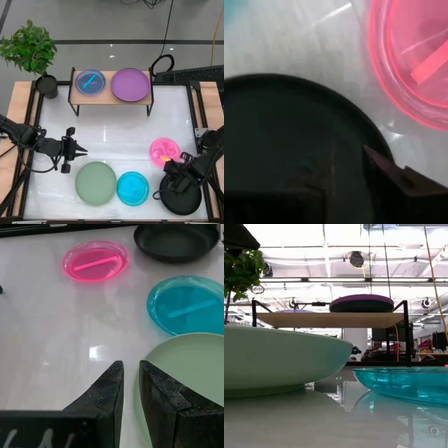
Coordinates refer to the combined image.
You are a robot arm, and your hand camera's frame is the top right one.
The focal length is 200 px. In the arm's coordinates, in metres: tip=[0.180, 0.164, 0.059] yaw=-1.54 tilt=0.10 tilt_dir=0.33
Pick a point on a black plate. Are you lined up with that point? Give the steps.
Black plate: at (250, 137)
Going straight down, the gripper lands at: (342, 119)
Error right in the image ≈ -0.072 m
Error up in the image ≈ -0.014 m
Image right, in the arm's axes = (cos(yaw), sin(yaw)) = (cos(-1.54), sin(-1.54)) = (0.031, -1.000)
Image up, in the arm's axes = (-sin(yaw), cos(yaw)) = (1.000, 0.031)
Move = error right × image right + error up × image up = -0.072 × (0.031, -1.000) + (-0.014) × (1.000, 0.031) = (-0.016, 0.072) m
New position = tip + move = (0.180, 0.164) + (-0.016, 0.072) = (0.164, 0.236) m
Distance to move = √((-0.016)² + 0.072²) = 0.074 m
Lined up (within 0.02 m)? 0.074 ≥ 0.02, so no
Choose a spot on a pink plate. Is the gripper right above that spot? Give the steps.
Pink plate: at (443, 62)
Going straight down, the gripper lands at: (342, 119)
Error right in the image ≈ 0.079 m
Error up in the image ≈ 0.044 m
Image right, in the arm's axes = (cos(yaw), sin(yaw)) = (cos(-1.54), sin(-1.54)) = (0.031, -1.000)
Image up, in the arm's axes = (-sin(yaw), cos(yaw)) = (1.000, 0.031)
Move = error right × image right + error up × image up = 0.079 × (0.031, -1.000) + 0.044 × (1.000, 0.031) = (0.046, -0.078) m
New position = tip + move = (0.180, 0.164) + (0.046, -0.078) = (0.226, 0.086) m
Distance to move = √(0.046² + (-0.078)²) = 0.091 m
Lined up (within 0.02 m)? 0.091 ≥ 0.02, so no
